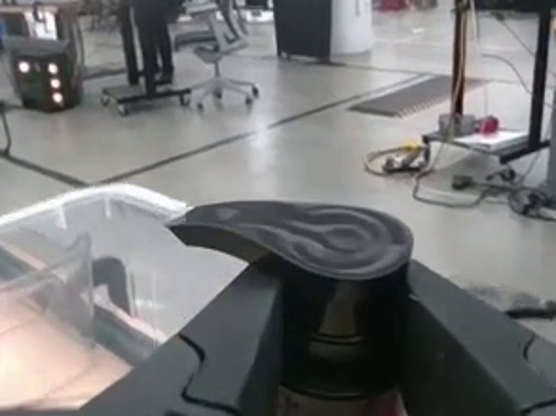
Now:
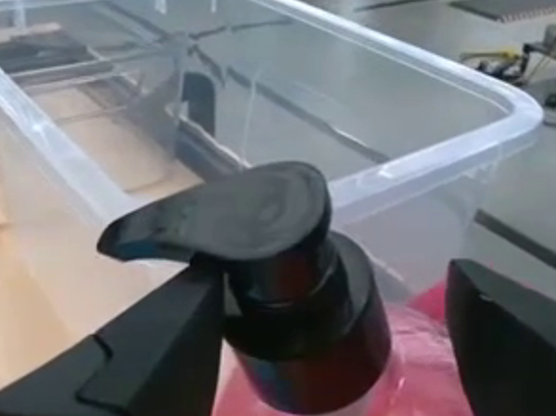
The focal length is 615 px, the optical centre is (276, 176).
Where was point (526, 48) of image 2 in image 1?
[425, 139]
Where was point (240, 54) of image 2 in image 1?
[138, 248]
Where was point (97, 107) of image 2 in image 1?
[16, 321]
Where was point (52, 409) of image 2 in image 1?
on the gripper
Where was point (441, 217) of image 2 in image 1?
hidden
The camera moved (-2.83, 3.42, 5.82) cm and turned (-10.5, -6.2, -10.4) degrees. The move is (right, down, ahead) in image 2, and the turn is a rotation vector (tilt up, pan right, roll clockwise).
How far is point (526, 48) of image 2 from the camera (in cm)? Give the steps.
Match in image 1: (425, 139)
Lens distortion: small
With the camera's turn undone = (425, 139) rotated by (10.5, 6.2, 10.4) degrees = (517, 56)
Disparity in x = 517 - 526 = -9 px, too small to triangulate
Estimated depth ≈ 304.7 cm
